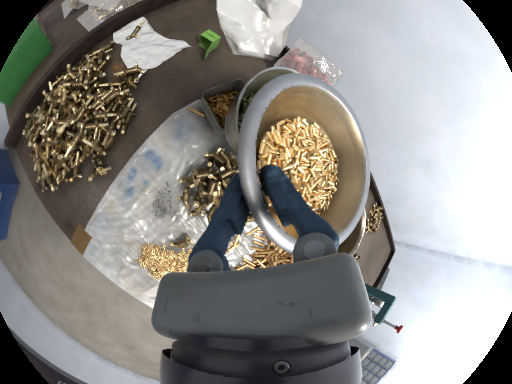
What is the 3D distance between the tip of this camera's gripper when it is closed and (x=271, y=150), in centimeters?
2.9

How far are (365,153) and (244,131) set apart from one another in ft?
0.45

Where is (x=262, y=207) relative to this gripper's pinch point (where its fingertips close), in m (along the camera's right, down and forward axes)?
(0.002, 0.018, -0.024)

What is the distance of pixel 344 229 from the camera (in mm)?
140

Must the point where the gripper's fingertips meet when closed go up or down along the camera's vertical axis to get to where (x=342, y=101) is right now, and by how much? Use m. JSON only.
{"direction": "up", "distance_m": 0.077}

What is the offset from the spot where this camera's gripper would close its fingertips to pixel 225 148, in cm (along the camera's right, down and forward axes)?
(-6.6, -8.3, 22.6)

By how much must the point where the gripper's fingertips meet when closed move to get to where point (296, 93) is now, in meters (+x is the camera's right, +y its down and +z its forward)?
(0.032, -0.073, -0.001)

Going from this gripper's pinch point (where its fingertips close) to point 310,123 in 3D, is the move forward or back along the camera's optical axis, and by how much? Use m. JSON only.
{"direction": "forward", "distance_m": 0.040}

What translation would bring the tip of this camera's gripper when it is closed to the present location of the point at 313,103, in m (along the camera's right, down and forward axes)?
(0.053, -0.075, 0.016)

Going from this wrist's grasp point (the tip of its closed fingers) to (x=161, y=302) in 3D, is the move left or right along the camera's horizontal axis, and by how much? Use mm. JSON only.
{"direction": "left", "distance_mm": 35}

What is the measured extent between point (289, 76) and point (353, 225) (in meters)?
0.14

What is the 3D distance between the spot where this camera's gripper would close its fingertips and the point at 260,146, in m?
0.03

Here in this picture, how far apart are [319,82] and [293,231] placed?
0.418 feet

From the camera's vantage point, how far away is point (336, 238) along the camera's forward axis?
0.213 ft

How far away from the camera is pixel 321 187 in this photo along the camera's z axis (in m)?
0.15

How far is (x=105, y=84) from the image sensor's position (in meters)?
0.20

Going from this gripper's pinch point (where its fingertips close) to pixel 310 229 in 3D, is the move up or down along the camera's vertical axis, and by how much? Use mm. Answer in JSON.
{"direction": "down", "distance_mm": 25}

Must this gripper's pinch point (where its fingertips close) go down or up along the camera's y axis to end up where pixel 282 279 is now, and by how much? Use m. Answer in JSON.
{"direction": "down", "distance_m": 0.033}

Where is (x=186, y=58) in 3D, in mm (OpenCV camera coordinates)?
(-164, -314, 291)

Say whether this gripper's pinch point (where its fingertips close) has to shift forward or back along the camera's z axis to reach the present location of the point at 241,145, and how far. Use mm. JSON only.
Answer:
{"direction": "back", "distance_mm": 32}
